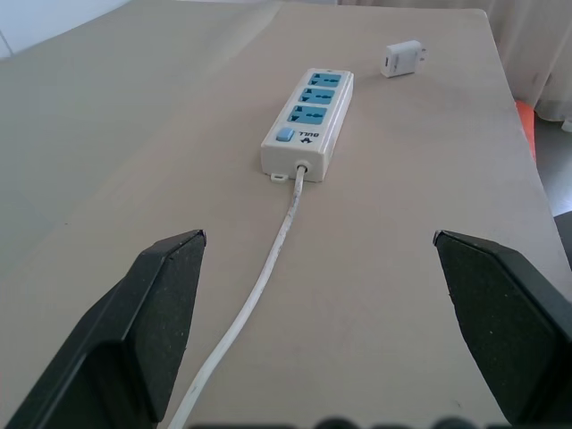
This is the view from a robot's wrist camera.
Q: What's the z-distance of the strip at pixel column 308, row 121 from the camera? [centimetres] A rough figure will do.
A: ~29 cm
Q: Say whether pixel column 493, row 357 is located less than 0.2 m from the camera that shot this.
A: yes
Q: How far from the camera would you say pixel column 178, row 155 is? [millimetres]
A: ~316 mm
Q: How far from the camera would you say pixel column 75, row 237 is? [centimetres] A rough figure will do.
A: ~24 cm
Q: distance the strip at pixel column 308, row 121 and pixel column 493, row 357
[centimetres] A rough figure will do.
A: ~24 cm
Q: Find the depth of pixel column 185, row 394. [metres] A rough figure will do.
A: ~0.16 m
